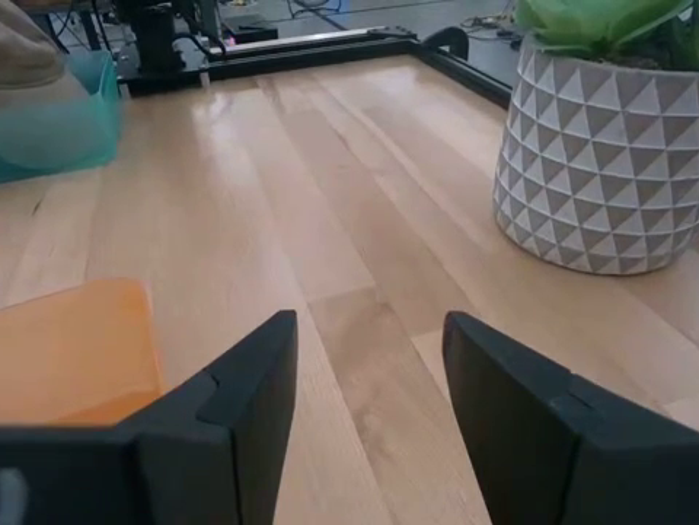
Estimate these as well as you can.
> Pixel (x=658, y=343) or pixel (x=329, y=153): which one is nearer the camera? Reply in plain English.
From the camera's viewpoint, the closer of pixel (x=658, y=343) and pixel (x=329, y=153) is pixel (x=658, y=343).
> Pixel (x=692, y=355) or pixel (x=559, y=288): which one is nearer the camera? Reply in plain English.
From the camera's viewpoint, the closer of pixel (x=692, y=355) and pixel (x=559, y=288) is pixel (x=692, y=355).
> what depth is pixel (x=618, y=298) at
Reply in plain English.
The camera's distance to pixel (x=618, y=298) comes out to 28.8 centimeters.
